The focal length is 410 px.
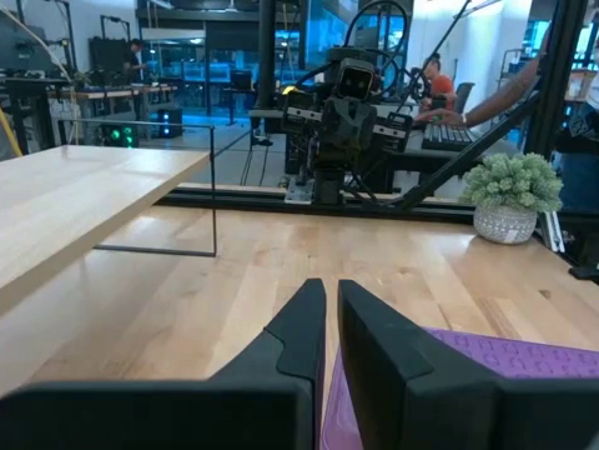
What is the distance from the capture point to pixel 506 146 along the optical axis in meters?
0.721

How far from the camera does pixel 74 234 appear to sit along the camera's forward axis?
0.243 metres

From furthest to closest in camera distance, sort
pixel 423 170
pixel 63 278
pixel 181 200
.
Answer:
pixel 423 170, pixel 181 200, pixel 63 278

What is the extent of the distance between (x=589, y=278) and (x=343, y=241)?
341 mm

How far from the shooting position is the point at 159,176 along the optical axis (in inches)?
15.17

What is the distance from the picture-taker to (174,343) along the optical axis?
0.381 m

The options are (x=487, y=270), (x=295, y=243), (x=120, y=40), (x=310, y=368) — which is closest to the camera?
(x=310, y=368)

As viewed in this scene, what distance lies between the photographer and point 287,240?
2.074 ft

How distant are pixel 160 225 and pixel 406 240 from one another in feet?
1.329

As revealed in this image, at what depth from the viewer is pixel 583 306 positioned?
0.477 metres

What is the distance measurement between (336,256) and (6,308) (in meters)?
0.443

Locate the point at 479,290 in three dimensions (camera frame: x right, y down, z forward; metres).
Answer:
(0.226, 0.082, 0.507)

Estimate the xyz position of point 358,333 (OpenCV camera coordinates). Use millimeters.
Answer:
(12, 22, 82)

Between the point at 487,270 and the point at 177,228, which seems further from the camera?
the point at 177,228

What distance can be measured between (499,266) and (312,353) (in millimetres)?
582

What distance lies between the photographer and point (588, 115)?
2.335 ft

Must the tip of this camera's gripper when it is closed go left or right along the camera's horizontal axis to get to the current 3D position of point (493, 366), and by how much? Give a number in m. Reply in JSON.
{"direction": "right", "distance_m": 0.122}

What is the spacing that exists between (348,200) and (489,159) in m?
0.261

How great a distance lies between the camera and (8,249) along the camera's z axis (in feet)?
0.713

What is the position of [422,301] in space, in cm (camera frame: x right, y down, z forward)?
(14.4, 9.0, 47.4)

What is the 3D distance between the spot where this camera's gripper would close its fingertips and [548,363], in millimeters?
245

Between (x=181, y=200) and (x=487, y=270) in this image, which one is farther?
(x=181, y=200)

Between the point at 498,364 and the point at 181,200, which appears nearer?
the point at 498,364

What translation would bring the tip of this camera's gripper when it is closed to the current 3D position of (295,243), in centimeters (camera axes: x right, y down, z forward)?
(-1.6, 0.8, 51.9)

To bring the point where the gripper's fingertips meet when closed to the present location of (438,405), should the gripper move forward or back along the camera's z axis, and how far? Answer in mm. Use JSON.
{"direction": "back", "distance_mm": 61}

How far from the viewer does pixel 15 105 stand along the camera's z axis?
3.401m

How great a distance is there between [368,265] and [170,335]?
284 mm
